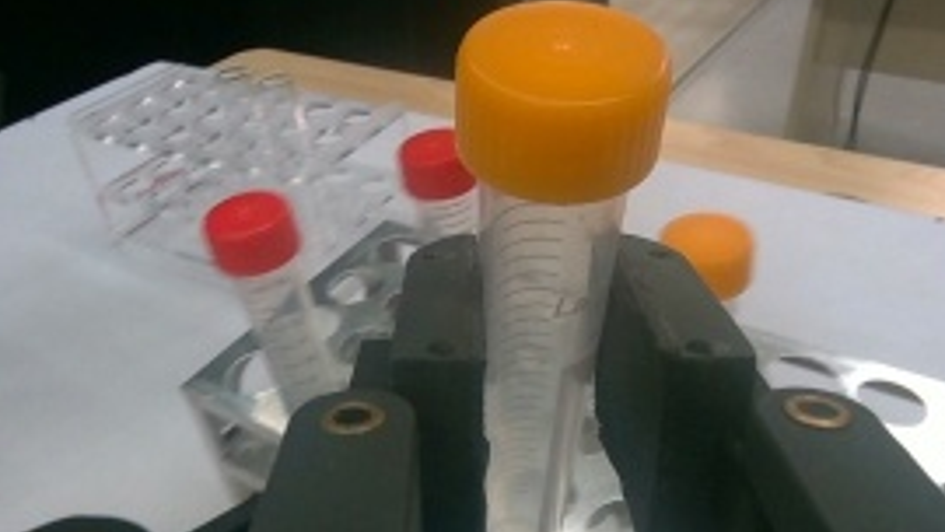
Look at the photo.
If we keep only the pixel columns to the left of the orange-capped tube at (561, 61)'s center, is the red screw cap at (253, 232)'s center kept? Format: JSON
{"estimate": "yes"}
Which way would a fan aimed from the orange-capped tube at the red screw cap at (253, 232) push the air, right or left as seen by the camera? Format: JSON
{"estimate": "left"}
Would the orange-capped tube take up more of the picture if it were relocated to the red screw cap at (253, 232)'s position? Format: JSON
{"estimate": "no"}
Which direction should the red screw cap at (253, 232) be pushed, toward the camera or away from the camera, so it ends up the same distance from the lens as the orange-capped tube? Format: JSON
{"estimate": "toward the camera"}
